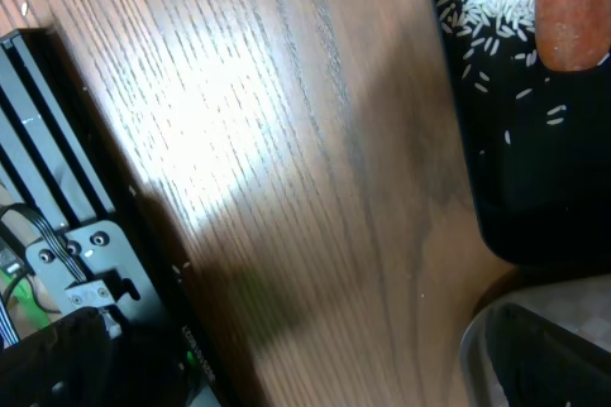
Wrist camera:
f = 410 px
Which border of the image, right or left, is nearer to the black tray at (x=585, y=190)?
right
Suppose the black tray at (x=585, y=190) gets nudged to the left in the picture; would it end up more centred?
yes
